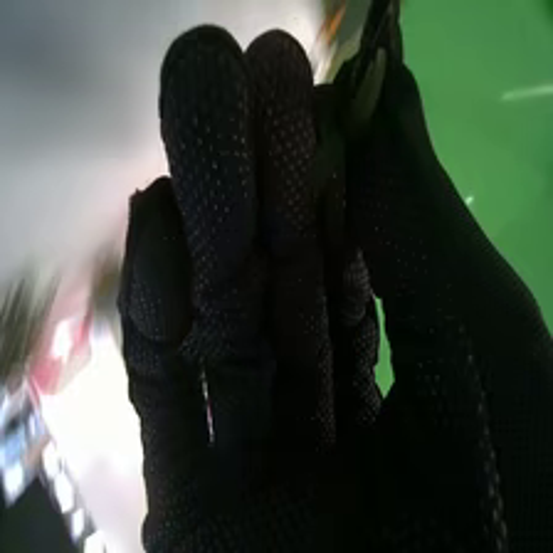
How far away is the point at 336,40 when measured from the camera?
25.1 centimetres
